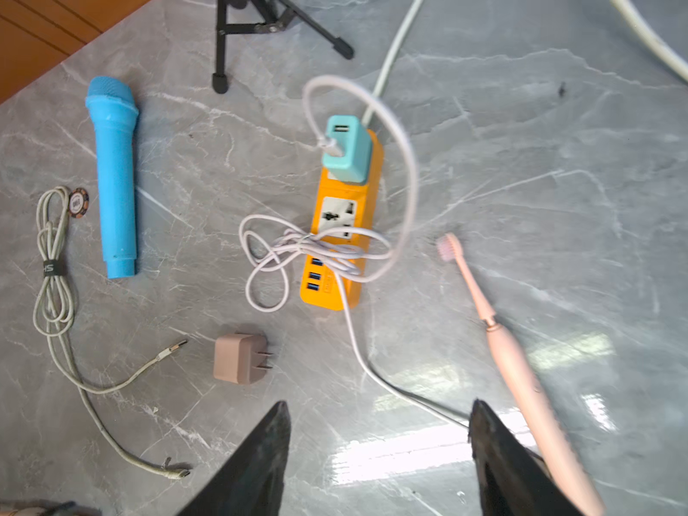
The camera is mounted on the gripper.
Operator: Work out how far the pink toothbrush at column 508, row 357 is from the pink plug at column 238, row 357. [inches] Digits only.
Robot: 9.9
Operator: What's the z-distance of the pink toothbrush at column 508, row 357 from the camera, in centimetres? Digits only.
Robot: 23.1
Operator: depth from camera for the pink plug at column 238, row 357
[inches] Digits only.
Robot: 11.3
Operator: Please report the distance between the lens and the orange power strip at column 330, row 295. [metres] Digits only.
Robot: 0.264
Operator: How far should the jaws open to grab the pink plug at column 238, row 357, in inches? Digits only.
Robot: 2.0
